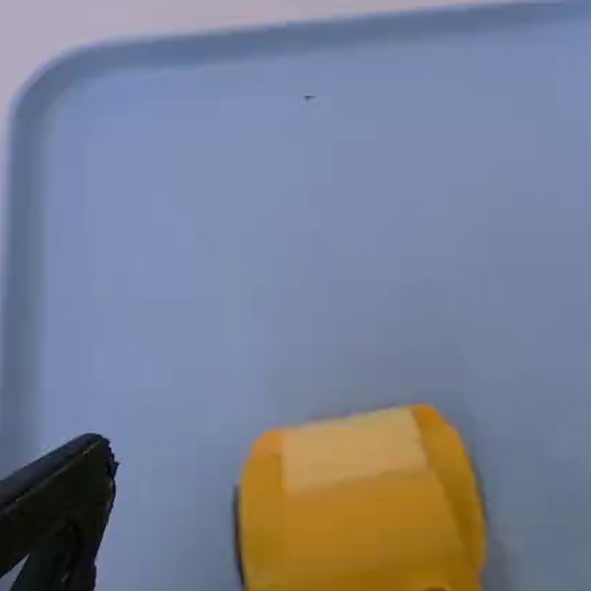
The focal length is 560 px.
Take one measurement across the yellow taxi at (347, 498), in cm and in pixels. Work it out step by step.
True span: about 6.3 cm
Endpoints: (234, 498), (481, 498)
Span in pixels = 481 - 234 = 247 px
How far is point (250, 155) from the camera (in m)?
0.204
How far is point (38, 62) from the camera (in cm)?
21.9
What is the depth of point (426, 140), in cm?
21.3
